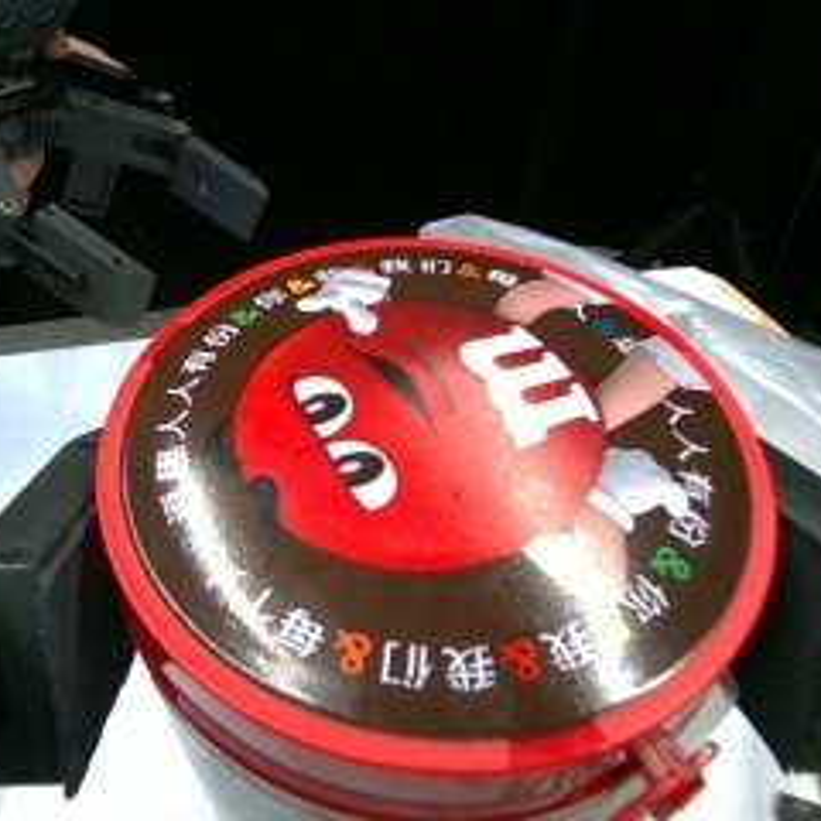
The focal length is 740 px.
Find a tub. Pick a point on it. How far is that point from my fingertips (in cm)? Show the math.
Where the fingertips would meet: pixel (399, 467), depth ~ 11.2 cm
Tub: pixel (439, 514), depth ~ 7.2 cm
Forward = object depth - fingertip depth = 7.2 - 11.2 = -4.0 cm
Right of the fingertips ~ 0.1 cm
Down from the fingertips ~ 0.2 cm
Straight-line distance = sqrt(forward**2 + right**2 + down**2) = sqrt((-4.0)**2 + 0.1**2 + 0.2**2) = 4.0 cm
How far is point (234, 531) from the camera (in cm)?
7.1
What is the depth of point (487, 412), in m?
0.080
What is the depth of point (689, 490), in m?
0.074
